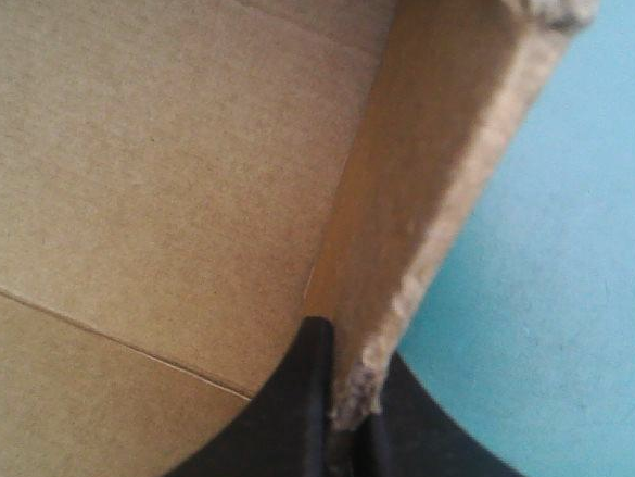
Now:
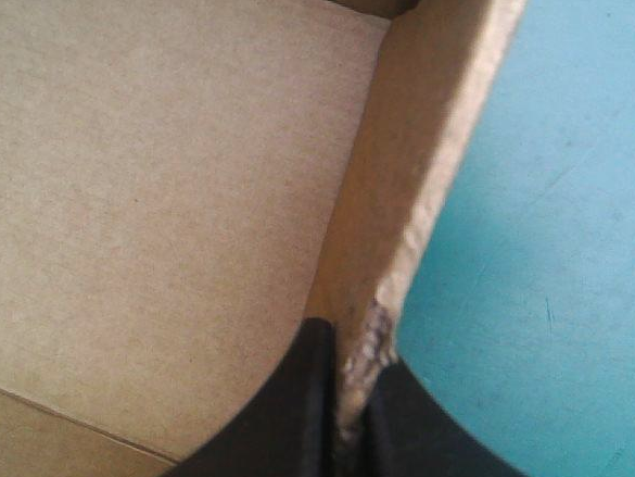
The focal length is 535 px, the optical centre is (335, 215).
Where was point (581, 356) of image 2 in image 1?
out of view
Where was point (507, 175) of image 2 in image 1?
[593, 219]
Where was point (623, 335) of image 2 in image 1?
out of view
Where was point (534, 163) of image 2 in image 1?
[609, 214]
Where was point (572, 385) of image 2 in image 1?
[632, 351]
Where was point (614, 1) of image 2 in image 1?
out of view
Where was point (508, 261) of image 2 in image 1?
[593, 270]
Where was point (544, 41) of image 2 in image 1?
[615, 149]
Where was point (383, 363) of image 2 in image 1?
on the gripper
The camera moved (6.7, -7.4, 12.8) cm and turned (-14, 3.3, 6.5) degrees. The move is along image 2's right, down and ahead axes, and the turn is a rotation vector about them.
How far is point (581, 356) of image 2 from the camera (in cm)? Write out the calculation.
Match in image 1: out of view, so can't triangulate
Estimated depth ≈ 17.7 cm
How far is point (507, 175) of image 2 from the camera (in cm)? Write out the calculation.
Match in image 1: (593, 219)
Lens distortion: small
Without the rotation = (593, 219) rotated by (14, -3.3, -6.5) degrees = (555, 59)
Shift in y = 59 - 175 = -116 px
Pixels from centre = 59 - 215 = -156 px
Depth = (focal length * move down - pixels from centre * move ahead) / shift = (535 * (-7.4) - (-156) * 12.8) / (-116) = (-3959 - (-1996.8)) / (-116) = -1962.2 / (-116) = 16.9 cm
